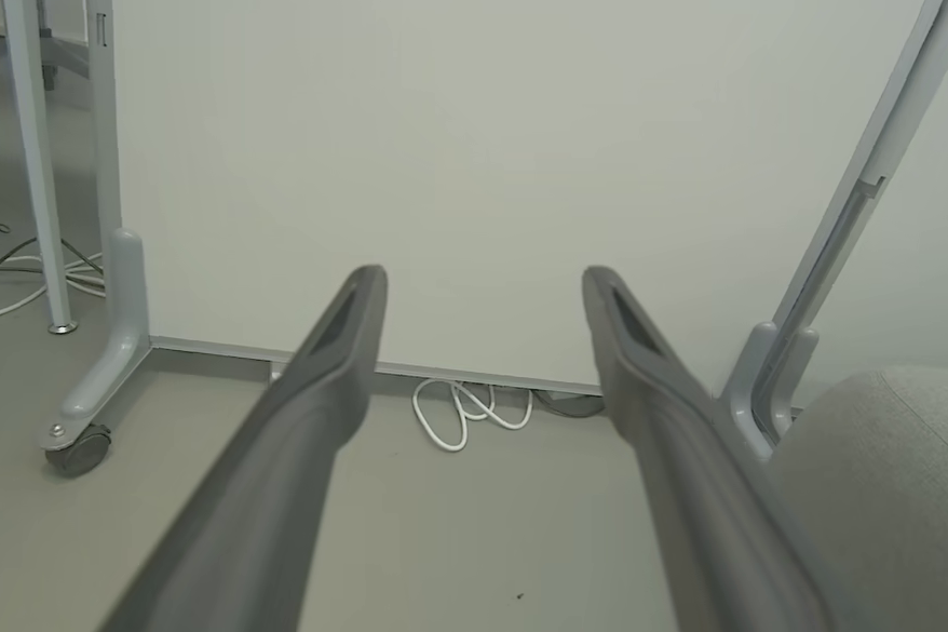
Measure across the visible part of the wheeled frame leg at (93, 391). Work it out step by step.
Physical size ≈ 27.5 cm
Endpoints: (64, 473), (143, 257)
Size in the image = √((143 - 64)² + (473 - 257)²) = 230 px
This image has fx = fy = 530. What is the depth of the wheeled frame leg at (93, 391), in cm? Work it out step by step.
Depth = focal length · physical size / size in the image = 530 · 27.5 / 230 = 63.4 cm
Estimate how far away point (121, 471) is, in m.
0.633
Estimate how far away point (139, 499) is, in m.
0.606
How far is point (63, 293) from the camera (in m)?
0.810
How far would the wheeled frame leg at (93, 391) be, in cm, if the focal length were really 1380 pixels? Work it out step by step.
Depth = focal length · physical size / size in the image = 1380 · 27.5 / 230 = 165.0 cm
